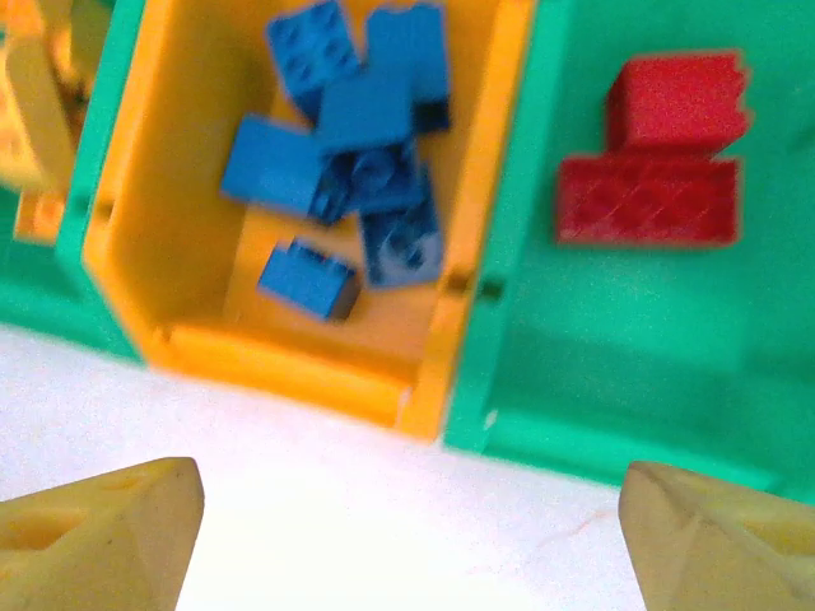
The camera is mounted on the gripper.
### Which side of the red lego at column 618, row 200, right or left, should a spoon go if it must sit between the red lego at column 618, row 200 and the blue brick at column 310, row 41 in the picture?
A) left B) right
A) left

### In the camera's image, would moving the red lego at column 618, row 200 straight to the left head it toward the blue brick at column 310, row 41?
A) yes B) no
A) yes

